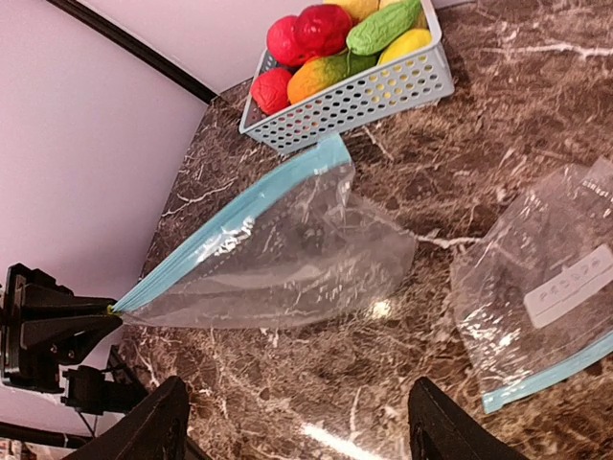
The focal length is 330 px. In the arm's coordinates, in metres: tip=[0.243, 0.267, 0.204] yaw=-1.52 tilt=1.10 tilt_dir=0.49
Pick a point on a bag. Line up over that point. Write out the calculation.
Bag: pixel (533, 287)
Going straight down, the gripper lands at: (453, 382)
Offset right in the picture ~ 0.078 m
Offset up in the picture ~ 0.061 m
Picture right, in the arm's axes = (cos(yaw), sin(yaw)) = (cos(-1.52), sin(-1.52)) = (0.051, -0.999)
Picture up, in the arm's axes = (-sin(yaw), cos(yaw)) = (0.999, 0.051)
Move = offset right * picture right + offset up * picture up = 0.078 * (0.051, -0.999) + 0.061 * (0.999, 0.051) = (0.065, -0.075) m
New position = tip + move = (0.243, 0.267) + (0.065, -0.075) = (0.308, 0.192) m
Distance to move = sqrt(0.065**2 + (-0.075)**2) = 0.099 m
Lined up before the move (within 0.02 m)? 0.099 >= 0.02, so no
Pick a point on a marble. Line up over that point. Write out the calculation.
Marble: pixel (529, 110)
Going straight down, the gripper lands at: (453, 382)
Offset right in the picture ~ 0.138 m
Offset up in the picture ~ 0.231 m
Picture right, in the arm's axes = (cos(yaw), sin(yaw)) = (cos(-1.52), sin(-1.52)) = (0.051, -0.999)
Picture up, in the arm's axes = (-sin(yaw), cos(yaw)) = (0.999, 0.051)
Move = offset right * picture right + offset up * picture up = 0.138 * (0.051, -0.999) + 0.231 * (0.999, 0.051) = (0.238, -0.126) m
New position = tip + move = (0.243, 0.267) + (0.238, -0.126) = (0.481, 0.141) m
Distance to move = sqrt(0.238**2 + (-0.126)**2) = 0.269 m
Lined up before the move (within 0.02 m)? 0.269 >= 0.02, so no
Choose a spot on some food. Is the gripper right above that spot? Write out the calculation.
Food: pixel (322, 72)
Going straight down, the gripper lands at: (453, 382)
Offset right in the picture ~ -0.051 m
Offset up in the picture ~ 0.328 m
Picture right, in the arm's axes = (cos(yaw), sin(yaw)) = (cos(-1.52), sin(-1.52)) = (0.051, -0.999)
Picture up, in the arm's axes = (-sin(yaw), cos(yaw)) = (0.999, 0.051)
Move = offset right * picture right + offset up * picture up = -0.051 * (0.051, -0.999) + 0.328 * (0.999, 0.051) = (0.325, 0.068) m
New position = tip + move = (0.243, 0.267) + (0.325, 0.068) = (0.568, 0.335) m
Distance to move = sqrt(0.325**2 + 0.068**2) = 0.332 m
Lined up (within 0.02 m)? 0.332 >= 0.02, so no
